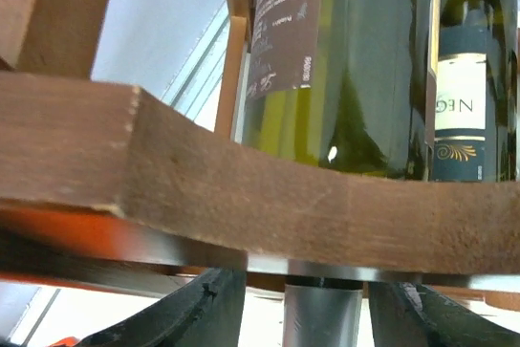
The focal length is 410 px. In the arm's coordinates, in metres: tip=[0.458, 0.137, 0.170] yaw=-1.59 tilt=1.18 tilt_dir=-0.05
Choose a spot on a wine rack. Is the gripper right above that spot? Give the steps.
Wine rack: pixel (72, 188)
Going straight down, the gripper lands at: (305, 258)
Offset right in the picture ≈ -0.033 m
Offset up in the picture ≈ -0.010 m (measured parallel to the ground, though from here the point appears above the landing spot)
Picture right, in the arm's axes = (cos(yaw), sin(yaw)) = (cos(-1.59), sin(-1.59)) = (-0.019, -1.000)
Picture up, in the arm's axes = (-sin(yaw), cos(yaw)) = (1.000, -0.019)
Move = offset right · picture right + offset up · picture up = -0.033 · (-0.019, -1.000) + (-0.010) · (1.000, -0.019) = (-0.009, 0.033) m
Target = tip + move = (0.458, 0.137) + (-0.009, 0.033) = (0.449, 0.170) m
Length of the move = √((-0.009)² + 0.033²) = 0.034 m
Lined up (within 0.02 m)? 0.034 ≥ 0.02, so no
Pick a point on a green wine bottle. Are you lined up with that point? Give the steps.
Green wine bottle: pixel (341, 29)
Going straight down, the gripper lands at: (305, 258)
Offset right in the picture ≈ 0.009 m
Offset up in the picture ≈ 0.059 m
Picture right, in the arm's axes = (cos(yaw), sin(yaw)) = (cos(-1.59), sin(-1.59)) = (-0.019, -1.000)
Picture up, in the arm's axes = (-sin(yaw), cos(yaw)) = (1.000, -0.019)
Move = offset right · picture right + offset up · picture up = 0.009 · (-0.019, -1.000) + 0.059 · (1.000, -0.019) = (0.059, -0.010) m
Target = tip + move = (0.458, 0.137) + (0.059, -0.010) = (0.517, 0.127) m
Length of the move = √(0.059² + (-0.010)²) = 0.060 m
Lined up (within 0.02 m)? 0.060 ≥ 0.02, so no
